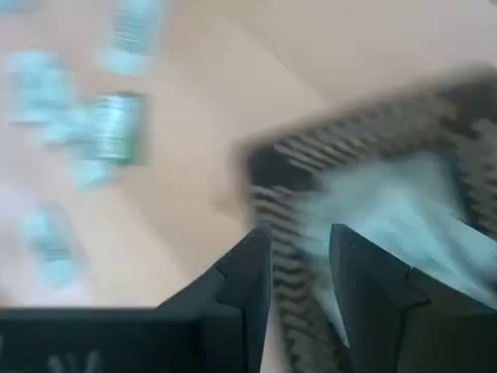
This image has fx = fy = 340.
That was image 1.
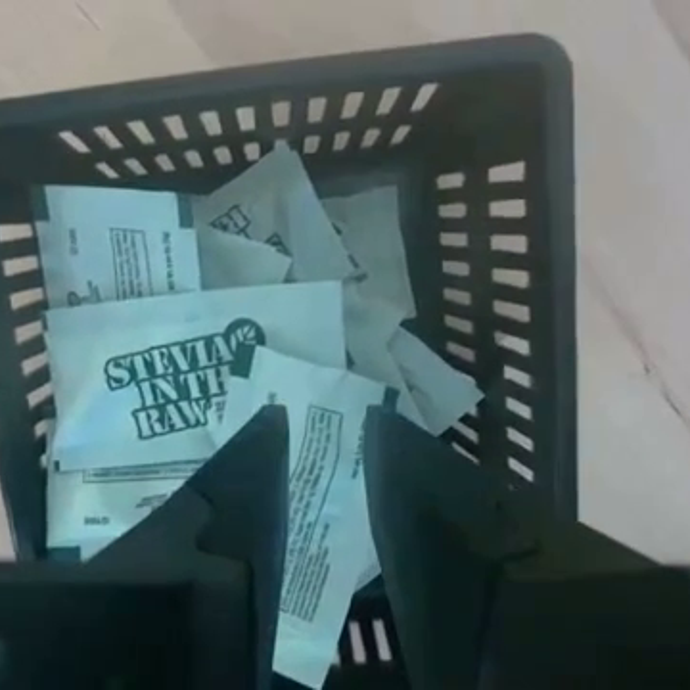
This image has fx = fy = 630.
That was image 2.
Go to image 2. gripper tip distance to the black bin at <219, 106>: 65mm
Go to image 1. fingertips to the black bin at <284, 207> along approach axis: 66mm
